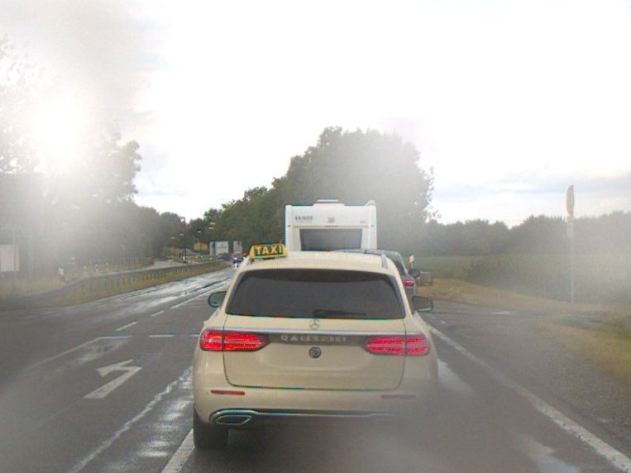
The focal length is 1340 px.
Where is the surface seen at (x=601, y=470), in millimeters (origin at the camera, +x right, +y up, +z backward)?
(2018, -1575, -9383)

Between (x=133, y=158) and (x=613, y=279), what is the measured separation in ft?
116

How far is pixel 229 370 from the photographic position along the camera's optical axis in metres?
9.16

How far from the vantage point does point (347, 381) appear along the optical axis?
9.11 m

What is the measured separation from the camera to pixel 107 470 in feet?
30.8

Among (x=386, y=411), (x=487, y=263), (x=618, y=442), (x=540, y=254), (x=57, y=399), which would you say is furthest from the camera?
(x=487, y=263)

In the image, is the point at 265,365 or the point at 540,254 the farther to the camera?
the point at 540,254

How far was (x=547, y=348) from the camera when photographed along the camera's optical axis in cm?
2224

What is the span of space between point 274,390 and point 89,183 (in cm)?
6437

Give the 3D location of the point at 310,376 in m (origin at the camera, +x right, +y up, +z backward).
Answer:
(-0.04, -0.91, -9.11)

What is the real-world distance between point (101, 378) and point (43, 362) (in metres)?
2.79

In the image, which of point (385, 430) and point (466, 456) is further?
point (466, 456)

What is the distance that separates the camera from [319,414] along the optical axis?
29.6 feet

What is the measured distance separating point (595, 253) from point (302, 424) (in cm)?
5044

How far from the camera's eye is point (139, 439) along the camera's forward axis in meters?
10.6

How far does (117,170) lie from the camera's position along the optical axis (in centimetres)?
7643

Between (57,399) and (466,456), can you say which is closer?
(466,456)

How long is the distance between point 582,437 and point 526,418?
3.84 feet

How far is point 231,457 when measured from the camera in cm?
936

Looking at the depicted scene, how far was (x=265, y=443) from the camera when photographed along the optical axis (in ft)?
29.8

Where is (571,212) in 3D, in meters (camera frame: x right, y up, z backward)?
(5.57, 0.51, -29.04)

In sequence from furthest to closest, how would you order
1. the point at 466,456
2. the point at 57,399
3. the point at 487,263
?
the point at 487,263, the point at 57,399, the point at 466,456

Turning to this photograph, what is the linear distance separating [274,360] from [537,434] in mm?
3153
